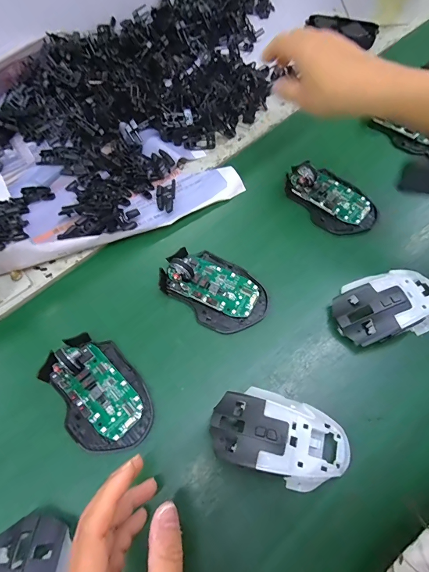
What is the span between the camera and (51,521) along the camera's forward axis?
0.828 feet

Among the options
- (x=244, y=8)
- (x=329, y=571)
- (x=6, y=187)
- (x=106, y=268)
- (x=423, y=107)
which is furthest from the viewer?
(x=244, y=8)

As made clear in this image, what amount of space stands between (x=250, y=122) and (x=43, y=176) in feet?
0.930

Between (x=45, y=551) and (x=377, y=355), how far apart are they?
32.3cm

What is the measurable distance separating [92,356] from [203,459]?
0.139 m

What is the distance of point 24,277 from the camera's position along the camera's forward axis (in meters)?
0.360

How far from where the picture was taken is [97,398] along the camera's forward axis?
0.300 metres

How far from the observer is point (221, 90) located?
0.464 m

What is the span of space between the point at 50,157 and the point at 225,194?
239 millimetres

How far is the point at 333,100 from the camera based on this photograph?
31.0cm

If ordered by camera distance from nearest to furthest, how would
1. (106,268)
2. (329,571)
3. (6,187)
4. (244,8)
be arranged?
(329,571), (106,268), (6,187), (244,8)

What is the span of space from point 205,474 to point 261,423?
0.233 ft

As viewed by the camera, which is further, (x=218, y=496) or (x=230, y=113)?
(x=230, y=113)

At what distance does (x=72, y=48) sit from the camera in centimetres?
44.7

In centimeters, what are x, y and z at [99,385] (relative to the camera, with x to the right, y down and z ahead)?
(-10.6, 9.2, 30.4)

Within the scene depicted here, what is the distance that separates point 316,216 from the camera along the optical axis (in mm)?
394

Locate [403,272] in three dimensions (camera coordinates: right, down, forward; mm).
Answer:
(187, -13, 329)

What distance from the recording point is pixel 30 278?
36.1cm

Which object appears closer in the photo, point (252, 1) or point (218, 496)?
point (218, 496)

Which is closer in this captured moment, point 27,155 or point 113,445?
point 113,445

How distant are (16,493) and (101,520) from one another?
0.152m

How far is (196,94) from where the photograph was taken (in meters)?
0.458

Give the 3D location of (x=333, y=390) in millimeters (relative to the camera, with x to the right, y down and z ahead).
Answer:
(110, 96, 307)
